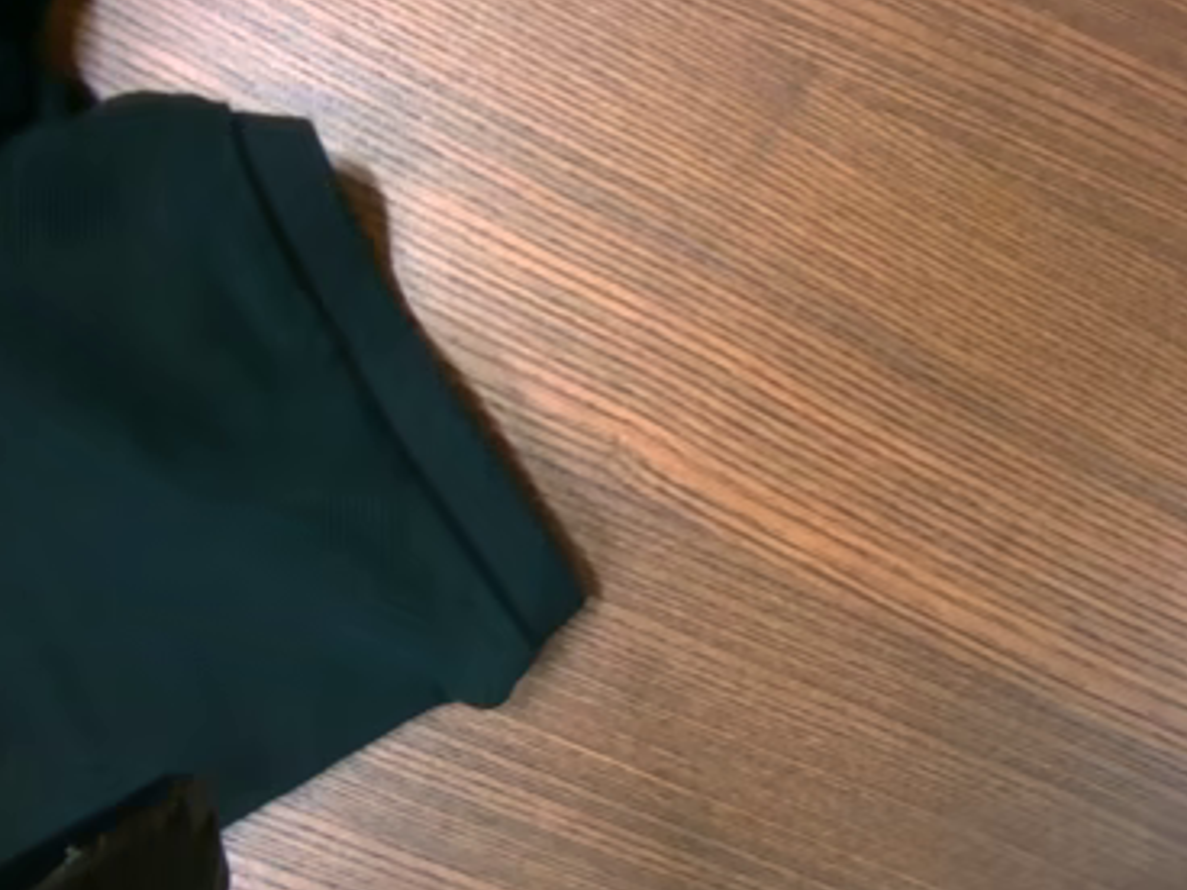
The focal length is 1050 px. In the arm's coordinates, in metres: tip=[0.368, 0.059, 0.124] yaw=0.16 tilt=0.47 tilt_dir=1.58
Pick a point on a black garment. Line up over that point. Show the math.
Black garment: pixel (124, 533)
Going straight down, the gripper lands at: (682, 619)
Error right in the image ≈ -0.115 m
Error up in the image ≈ 0.018 m
Image right, in the arm's axes = (cos(yaw), sin(yaw)) = (cos(0.16), sin(0.16)) = (0.987, 0.159)
Image up, in the arm's axes = (-sin(yaw), cos(yaw)) = (-0.159, 0.987)
Move = error right × image right + error up × image up = -0.115 × (0.987, 0.159) + 0.018 × (-0.159, 0.987) = (-0.116, -0.001) m
New position = tip + move = (0.368, 0.059) + (-0.116, -0.001) = (0.252, 0.058) m
Distance to move = √((-0.116)² + (-0.001)²) = 0.116 m
Lined up to begin with (within 0.02 m)? 0.116 ≥ 0.02, so no
